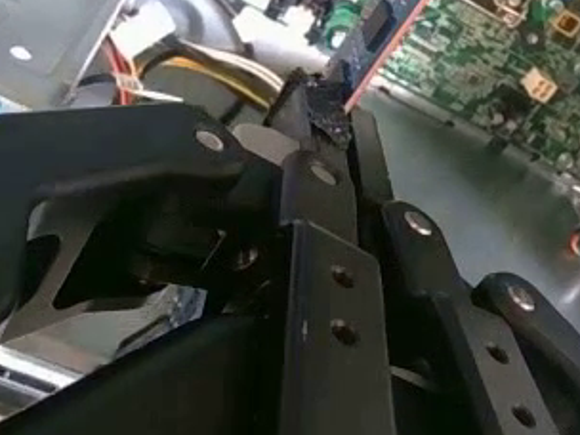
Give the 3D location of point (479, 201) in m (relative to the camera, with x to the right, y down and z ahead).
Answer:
(0.081, -0.007, 0.323)

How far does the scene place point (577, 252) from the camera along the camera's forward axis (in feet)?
1.08

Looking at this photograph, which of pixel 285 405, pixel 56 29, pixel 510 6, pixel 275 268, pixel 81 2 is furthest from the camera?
pixel 510 6

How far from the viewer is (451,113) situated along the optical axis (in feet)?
1.18

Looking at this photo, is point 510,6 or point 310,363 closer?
point 310,363

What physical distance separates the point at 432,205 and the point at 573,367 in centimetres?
19.1

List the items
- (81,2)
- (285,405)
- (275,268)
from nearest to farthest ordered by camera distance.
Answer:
(285,405) < (275,268) < (81,2)

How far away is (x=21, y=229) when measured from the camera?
0.255 ft

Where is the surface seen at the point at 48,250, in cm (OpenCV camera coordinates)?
(-2.9, 0.4, 9.2)

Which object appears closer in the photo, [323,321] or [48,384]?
[323,321]

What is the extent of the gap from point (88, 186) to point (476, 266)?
208 millimetres

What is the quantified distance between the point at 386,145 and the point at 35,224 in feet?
0.81

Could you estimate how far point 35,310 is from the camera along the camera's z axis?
94 millimetres

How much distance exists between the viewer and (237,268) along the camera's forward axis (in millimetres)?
112

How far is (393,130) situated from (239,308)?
24.3 centimetres

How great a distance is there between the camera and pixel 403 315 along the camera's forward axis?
0.10 metres

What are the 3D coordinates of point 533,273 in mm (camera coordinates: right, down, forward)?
(94, 22, 294)

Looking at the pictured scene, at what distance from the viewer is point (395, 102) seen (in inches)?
14.27

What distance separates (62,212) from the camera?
8.8 centimetres

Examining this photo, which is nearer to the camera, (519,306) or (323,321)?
(323,321)

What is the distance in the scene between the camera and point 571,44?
13.34 inches

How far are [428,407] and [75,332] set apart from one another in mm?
200
